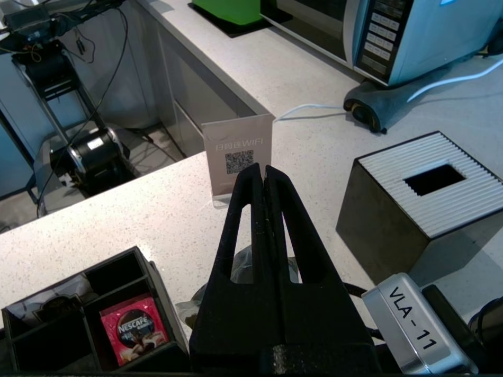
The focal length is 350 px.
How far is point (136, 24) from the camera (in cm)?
147.1
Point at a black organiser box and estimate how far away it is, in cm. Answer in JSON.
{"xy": [64, 346], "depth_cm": 40.1}
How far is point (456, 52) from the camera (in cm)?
75.0
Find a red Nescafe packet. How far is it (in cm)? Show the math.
Location: (132, 322)
Edge pixels: (109, 339), (160, 318)
Apparent span = sqrt((160 - 109)^2 + (339 - 318)^2) = 55 px
Real span ≈ 6.5 cm
Depth = focal length * real span / apparent span = 350 * 6.5 / 55 = 41.4 cm
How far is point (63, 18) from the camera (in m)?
1.169
